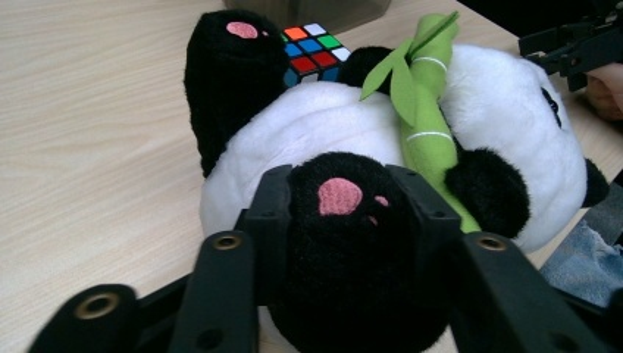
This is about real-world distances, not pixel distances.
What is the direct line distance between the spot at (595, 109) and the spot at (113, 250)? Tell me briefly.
Roughly 0.491 m in a straight line.
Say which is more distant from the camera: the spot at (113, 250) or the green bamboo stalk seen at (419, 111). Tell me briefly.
The spot at (113, 250) is further.
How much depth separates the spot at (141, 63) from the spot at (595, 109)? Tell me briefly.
My estimate is 0.079 m.
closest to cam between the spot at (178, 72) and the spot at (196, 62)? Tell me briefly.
Should be the spot at (196, 62).
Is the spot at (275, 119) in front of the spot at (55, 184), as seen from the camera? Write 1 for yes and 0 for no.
1
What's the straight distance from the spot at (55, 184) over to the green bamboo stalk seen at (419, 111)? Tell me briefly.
About 0.222 m apart.
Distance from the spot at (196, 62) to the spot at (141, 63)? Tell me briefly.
Estimated: 0.189 m.
